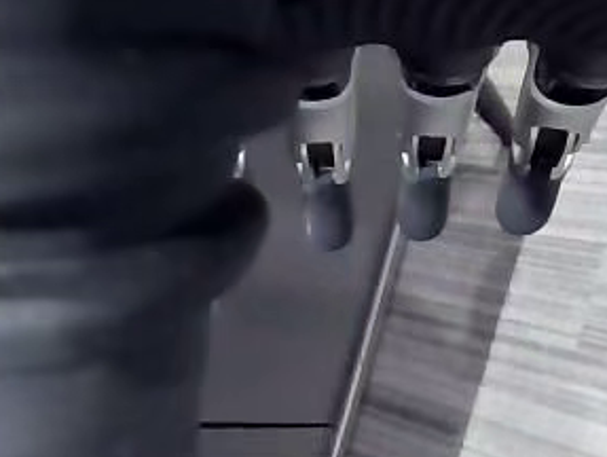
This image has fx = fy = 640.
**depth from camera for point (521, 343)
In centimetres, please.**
~64.5 cm.

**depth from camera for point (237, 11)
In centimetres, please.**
~5.2 cm.

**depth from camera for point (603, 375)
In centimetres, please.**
~58.2 cm.

